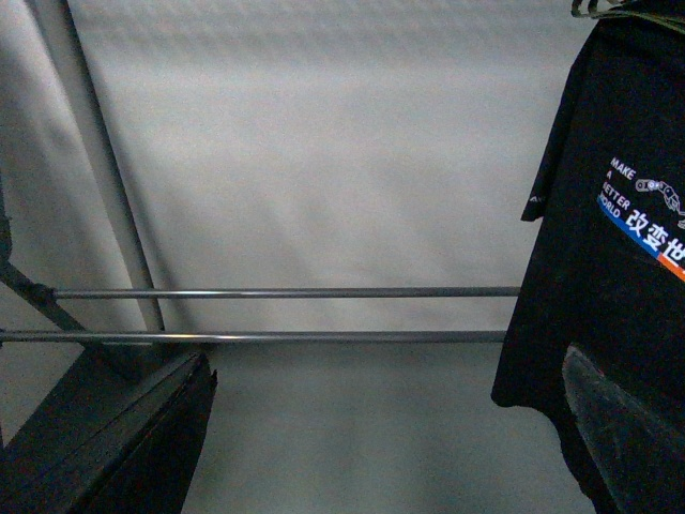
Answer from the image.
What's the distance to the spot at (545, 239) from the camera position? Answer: 71.5 centimetres
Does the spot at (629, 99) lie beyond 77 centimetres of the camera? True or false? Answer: false
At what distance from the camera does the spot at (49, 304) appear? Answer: 110.1 centimetres
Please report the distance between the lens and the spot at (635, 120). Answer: 55.0 centimetres
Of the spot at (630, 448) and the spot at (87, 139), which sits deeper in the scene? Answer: the spot at (87, 139)
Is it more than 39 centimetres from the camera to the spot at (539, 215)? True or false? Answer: true
